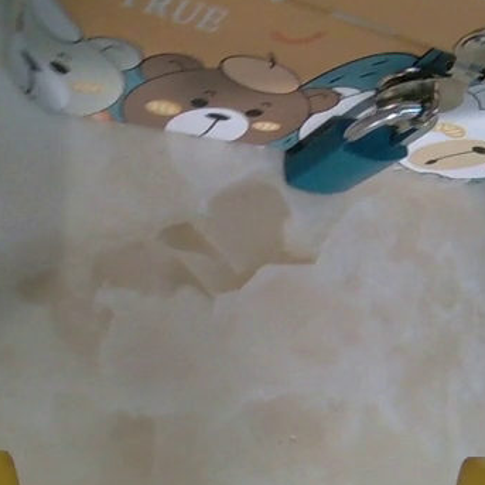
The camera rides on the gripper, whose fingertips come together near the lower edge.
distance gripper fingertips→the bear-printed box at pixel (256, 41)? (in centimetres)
~8.2 centimeters.
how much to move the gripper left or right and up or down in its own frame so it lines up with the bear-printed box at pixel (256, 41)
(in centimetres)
0.4 centimeters to the right, then 6.6 centimeters up.
